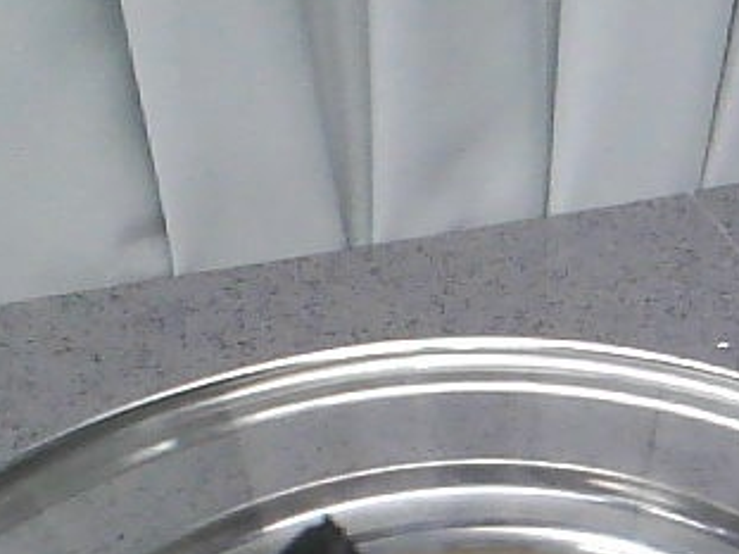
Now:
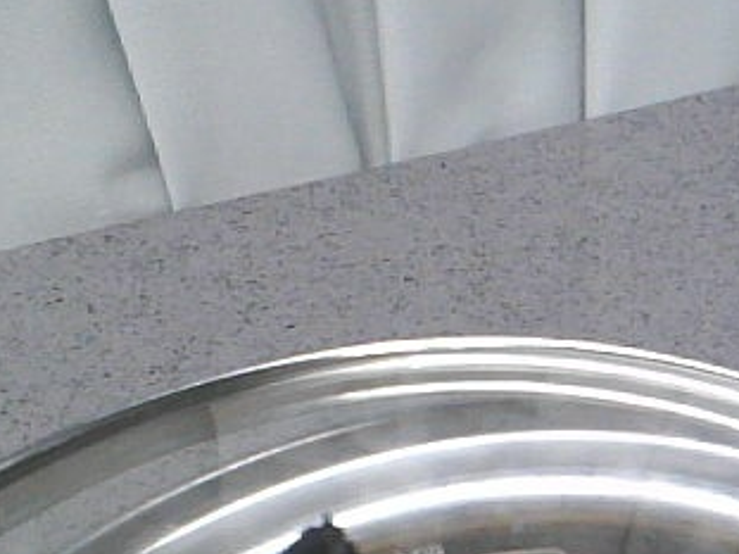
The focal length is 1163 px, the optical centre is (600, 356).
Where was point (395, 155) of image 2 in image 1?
[377, 238]
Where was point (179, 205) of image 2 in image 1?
[180, 271]
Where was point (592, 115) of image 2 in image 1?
[554, 212]
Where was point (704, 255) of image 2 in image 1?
[646, 343]
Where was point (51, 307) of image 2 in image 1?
[60, 355]
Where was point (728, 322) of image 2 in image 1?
hidden
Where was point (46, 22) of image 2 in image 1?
[82, 107]
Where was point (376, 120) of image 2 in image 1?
[362, 205]
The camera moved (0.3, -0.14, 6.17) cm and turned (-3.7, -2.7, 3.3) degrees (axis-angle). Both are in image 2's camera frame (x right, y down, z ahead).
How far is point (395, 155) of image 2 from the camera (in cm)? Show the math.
In image 1: (377, 238)
Lens distortion: small
Without the rotation = (377, 238) rotated by (3.7, 2.7, -3.3) degrees = (423, 174)
Parallax in x = 423 - 395 = 28 px
Pixels from centre = 423 - 600 = -177 px
Depth = (focal length * move right - pixels from centre * move ahead) / parallax = (1163 * 0.3 - (-177) * 6.17) / 28 = (348.9 - (-1092.09)) / 28 = 1440.99 / 28 = 51.5 cm
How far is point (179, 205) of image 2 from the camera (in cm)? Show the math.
In image 1: (180, 271)
Lens distortion: small
Without the rotation = (180, 271) rotated by (3.7, 2.7, -3.3) degrees = (232, 220)
Parallax in x = 232 - 179 = 53 px
Pixels from centre = 232 - 600 = -368 px
Depth = (focal length * move right - pixels from centre * move ahead) / parallax = (1163 * 0.3 - (-368) * 6.17) / 53 = (348.9 - (-2270.56)) / 53 = 2619.46 / 53 = 49.4 cm
